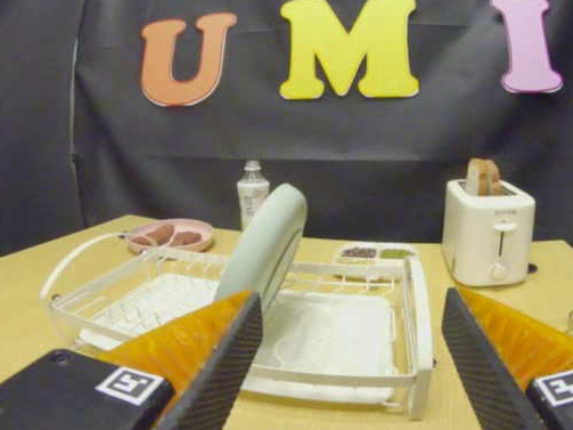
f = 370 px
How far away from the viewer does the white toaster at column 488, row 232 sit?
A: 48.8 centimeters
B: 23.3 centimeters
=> A
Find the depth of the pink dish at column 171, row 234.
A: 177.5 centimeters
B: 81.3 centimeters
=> B
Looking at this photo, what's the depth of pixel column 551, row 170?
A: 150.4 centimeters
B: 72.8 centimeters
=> B
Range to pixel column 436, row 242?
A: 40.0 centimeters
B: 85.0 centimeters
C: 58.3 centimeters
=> B
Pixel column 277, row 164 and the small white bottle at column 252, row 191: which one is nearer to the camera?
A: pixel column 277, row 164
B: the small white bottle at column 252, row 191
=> B
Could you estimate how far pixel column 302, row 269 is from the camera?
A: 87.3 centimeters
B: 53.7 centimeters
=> B
